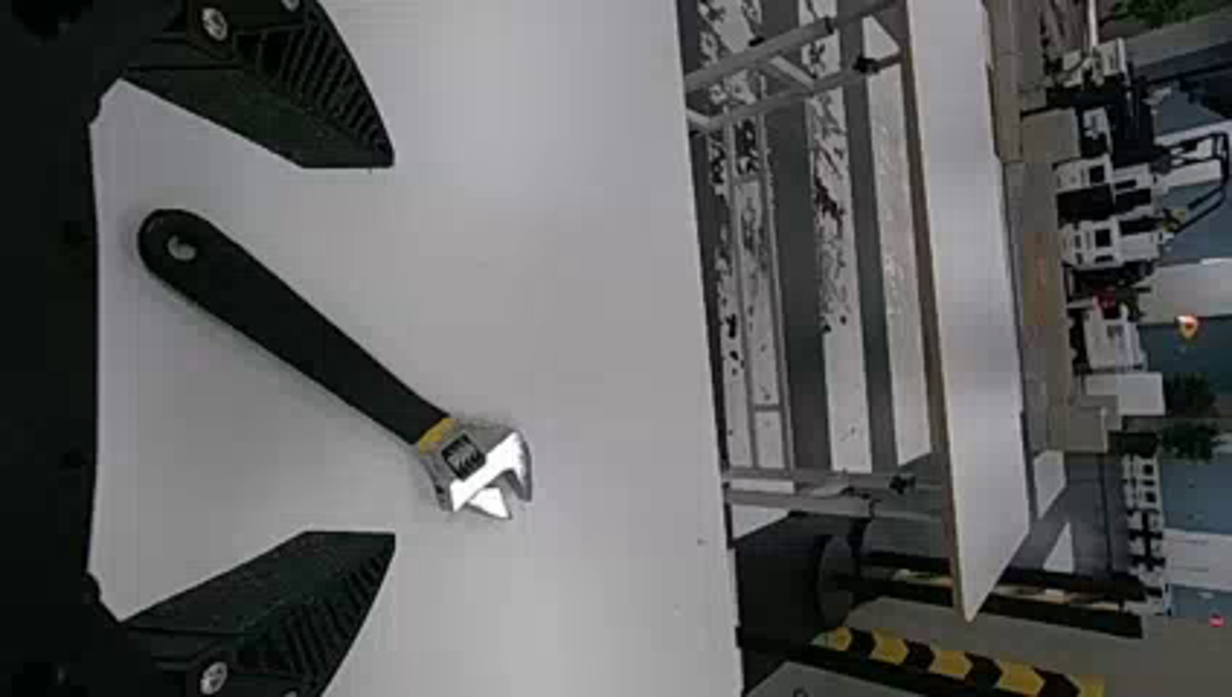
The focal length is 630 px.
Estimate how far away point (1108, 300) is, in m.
7.63
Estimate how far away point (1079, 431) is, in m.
5.42
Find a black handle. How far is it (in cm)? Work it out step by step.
Location: (201, 265)
Edges: (147, 223), (430, 426)
Apparent size = √((430 - 147)² + (426 - 223)²) = 348 px
Actual size ≈ 12.7 cm
Depth = focal length × actual size / apparent size = 630 × 12.7 / 348 = 23.0 cm
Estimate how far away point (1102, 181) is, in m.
7.31
